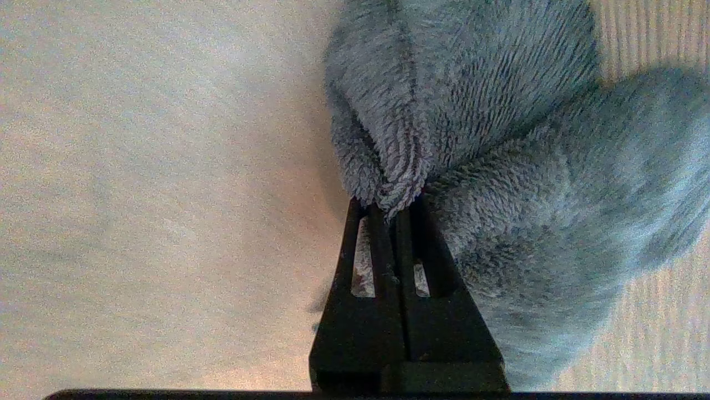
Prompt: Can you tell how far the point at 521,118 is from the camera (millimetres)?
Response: 156

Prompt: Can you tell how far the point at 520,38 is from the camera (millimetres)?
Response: 149

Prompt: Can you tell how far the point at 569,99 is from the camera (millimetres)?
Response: 158

